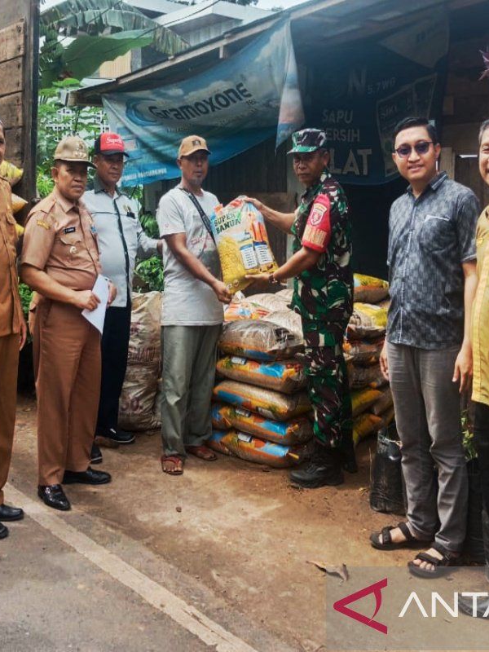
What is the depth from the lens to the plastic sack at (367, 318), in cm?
498.2
